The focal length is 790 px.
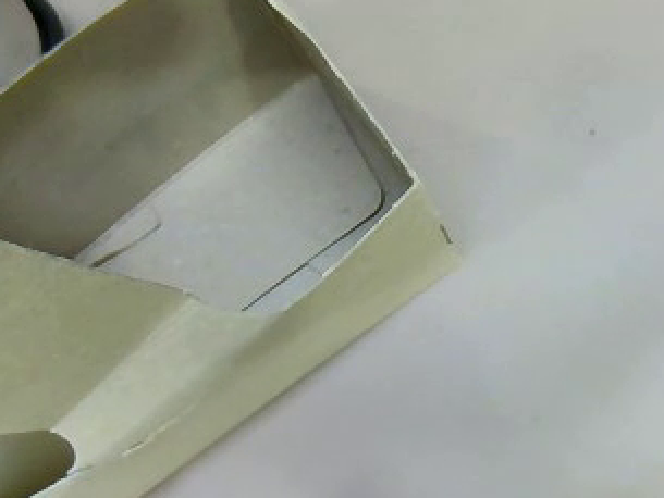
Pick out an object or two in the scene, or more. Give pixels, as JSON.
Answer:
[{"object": "carrier", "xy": [142, 305]}]

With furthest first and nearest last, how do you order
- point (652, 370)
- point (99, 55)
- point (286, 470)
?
point (286, 470)
point (652, 370)
point (99, 55)

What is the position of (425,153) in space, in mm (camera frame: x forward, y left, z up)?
(253, -30, 31)

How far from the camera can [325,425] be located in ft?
0.803

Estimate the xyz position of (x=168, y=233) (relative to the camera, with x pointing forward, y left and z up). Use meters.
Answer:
(0.273, 0.057, 0.006)

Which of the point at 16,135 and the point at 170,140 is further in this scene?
the point at 170,140

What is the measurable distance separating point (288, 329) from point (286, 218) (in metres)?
0.069

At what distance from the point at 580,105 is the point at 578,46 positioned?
2.1 cm

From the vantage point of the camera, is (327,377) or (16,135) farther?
(327,377)

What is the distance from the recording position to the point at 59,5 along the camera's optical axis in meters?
0.310

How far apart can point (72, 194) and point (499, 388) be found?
0.485 feet

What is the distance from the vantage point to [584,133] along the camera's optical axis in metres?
0.239

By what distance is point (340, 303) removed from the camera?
0.206 meters

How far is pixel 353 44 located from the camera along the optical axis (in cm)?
26.8

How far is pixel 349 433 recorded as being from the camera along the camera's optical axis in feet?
0.795

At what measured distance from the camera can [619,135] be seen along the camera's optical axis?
0.775 ft

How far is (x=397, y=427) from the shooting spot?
9.38 inches

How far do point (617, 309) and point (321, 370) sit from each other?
0.309 ft
